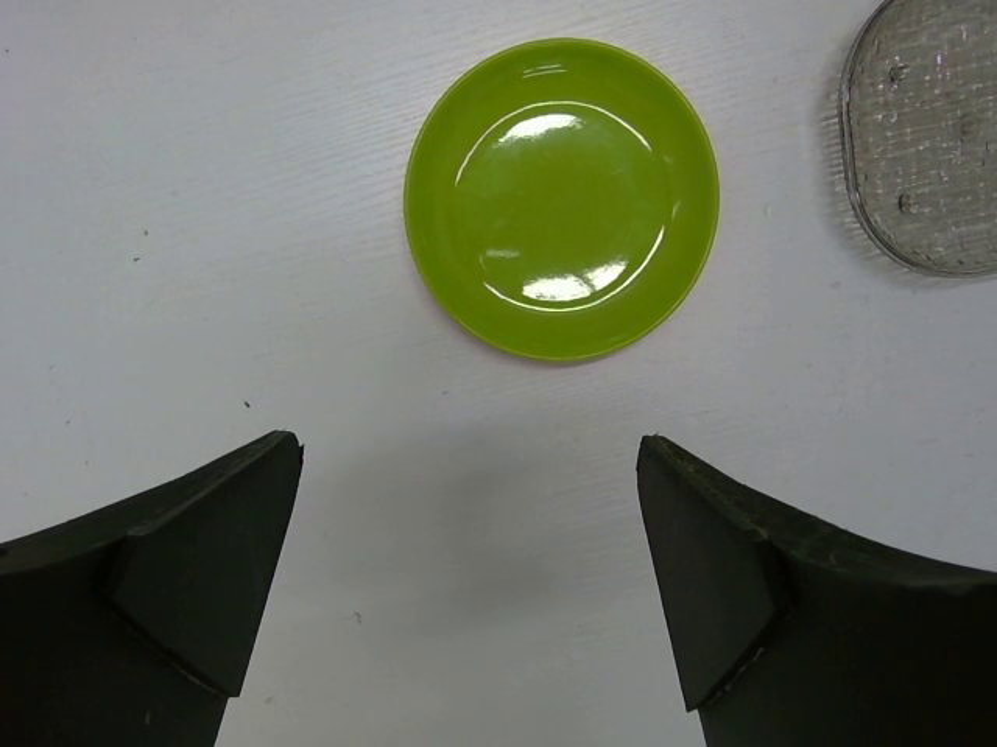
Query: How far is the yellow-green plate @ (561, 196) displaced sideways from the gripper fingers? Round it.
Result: 4 centimeters to the right.
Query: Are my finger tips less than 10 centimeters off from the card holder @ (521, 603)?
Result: Not in frame.
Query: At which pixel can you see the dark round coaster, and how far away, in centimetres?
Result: Not in the image.
